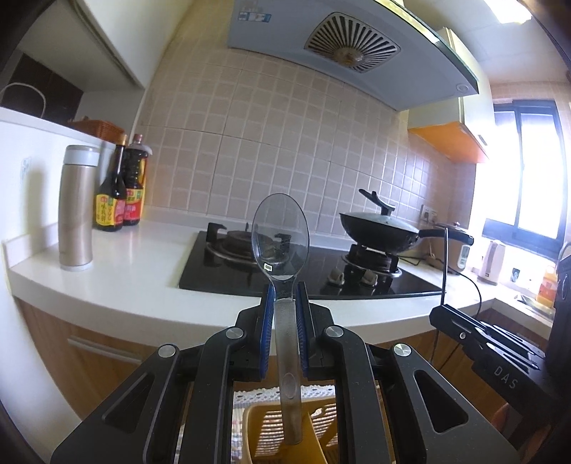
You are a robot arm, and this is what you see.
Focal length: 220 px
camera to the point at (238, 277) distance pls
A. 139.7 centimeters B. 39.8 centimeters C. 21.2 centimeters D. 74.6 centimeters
B

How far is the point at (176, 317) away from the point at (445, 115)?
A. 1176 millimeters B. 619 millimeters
A

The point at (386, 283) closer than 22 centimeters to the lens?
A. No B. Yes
A

